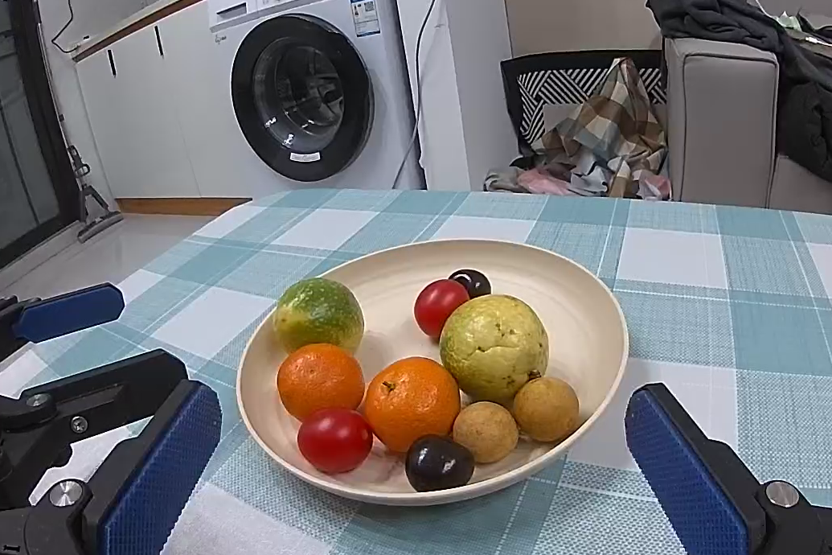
To find the plate at (576, 307) in a copy of this photo flipped top-to-bottom, should you look on the left or right?
right
For a narrow frame that holds only half the photo, left or right, which half should go in so the part of the plate at (576, 307) is included?
right
